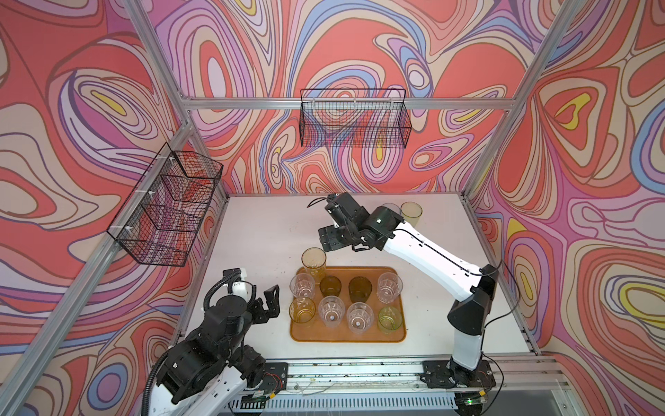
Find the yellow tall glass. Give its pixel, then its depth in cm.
(313, 258), 84.1 cm
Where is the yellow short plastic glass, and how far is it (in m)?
(302, 310), 0.870 m
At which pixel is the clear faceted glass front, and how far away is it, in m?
(331, 309), 0.870 m
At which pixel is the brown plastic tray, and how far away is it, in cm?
(357, 311), 82.3 cm
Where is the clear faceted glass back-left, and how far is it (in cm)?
(303, 285), 91.2 cm
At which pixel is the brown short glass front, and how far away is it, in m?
(329, 285), 0.858 m
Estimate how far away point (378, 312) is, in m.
0.794
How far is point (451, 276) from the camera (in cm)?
47.0
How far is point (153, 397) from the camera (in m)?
0.436
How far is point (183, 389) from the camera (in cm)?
42.6
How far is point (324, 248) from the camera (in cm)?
69.0
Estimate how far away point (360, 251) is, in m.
0.607
